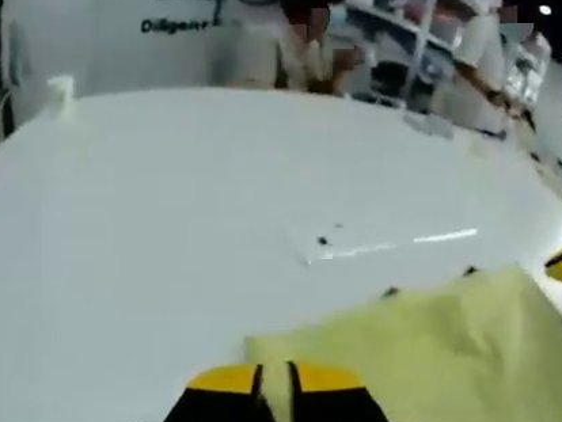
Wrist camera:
[INFO] the spot at <407, 410> camera range: 5 inches
[INFO] the spot at <224, 201> → the spot at <254, 109> length: 14 inches
[INFO] the spot at <473, 356> range from camera: 7 inches
[INFO] the spot at <254, 109> observed depth: 23 inches
[INFO] the spot at <224, 201>/the spot at <337, 133> farther from lens: the spot at <337, 133>
[INFO] the spot at <405, 272> depth from viewpoint: 10 inches
[INFO] measured distance the spot at <405, 272> to the spot at <169, 341>: 8 inches
